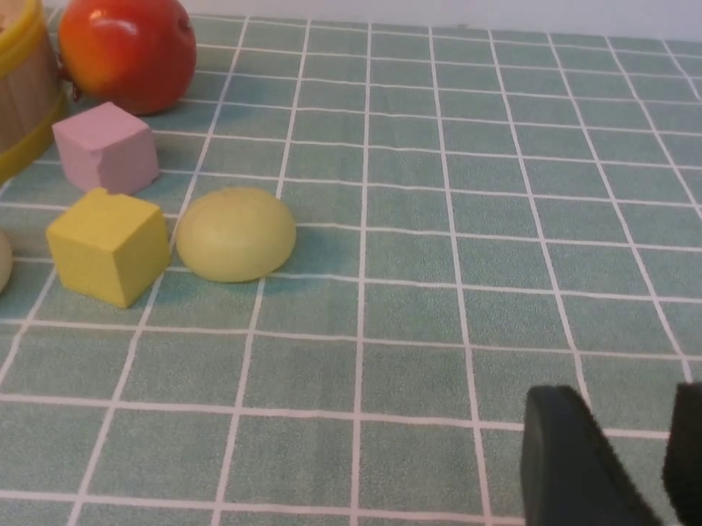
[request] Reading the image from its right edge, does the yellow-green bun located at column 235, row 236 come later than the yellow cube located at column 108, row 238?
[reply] No
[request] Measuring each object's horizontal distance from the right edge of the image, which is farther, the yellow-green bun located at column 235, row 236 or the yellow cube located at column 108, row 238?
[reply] The yellow cube
